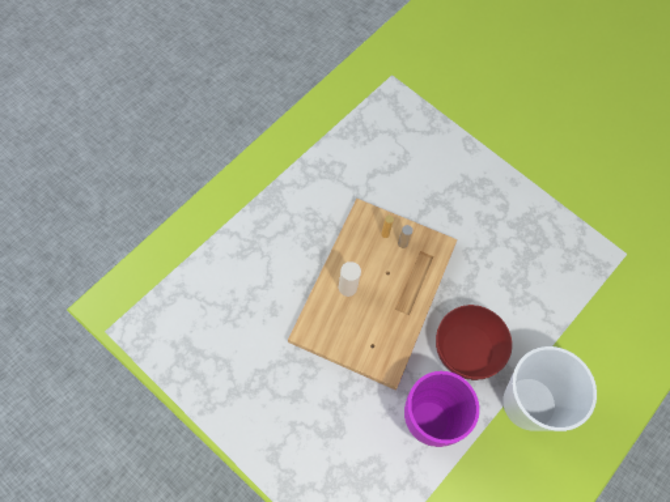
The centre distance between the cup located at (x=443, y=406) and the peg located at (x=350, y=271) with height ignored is 165 mm.
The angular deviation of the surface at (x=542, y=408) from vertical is 90°.
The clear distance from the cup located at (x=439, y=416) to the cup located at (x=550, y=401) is 36 mm.
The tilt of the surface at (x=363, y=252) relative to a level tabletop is 0°.
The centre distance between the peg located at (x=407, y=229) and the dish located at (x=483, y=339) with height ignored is 137 mm.
